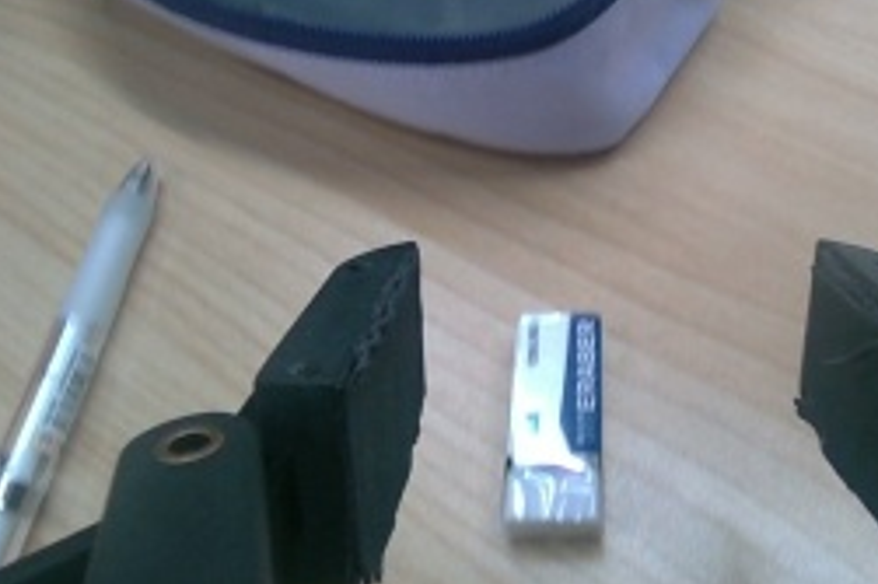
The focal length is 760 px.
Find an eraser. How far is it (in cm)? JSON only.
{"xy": [557, 424], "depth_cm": 14.2}
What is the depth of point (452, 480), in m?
0.149
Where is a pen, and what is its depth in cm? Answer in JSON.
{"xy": [64, 361], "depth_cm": 16.4}
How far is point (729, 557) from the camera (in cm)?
13.6
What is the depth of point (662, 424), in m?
0.152
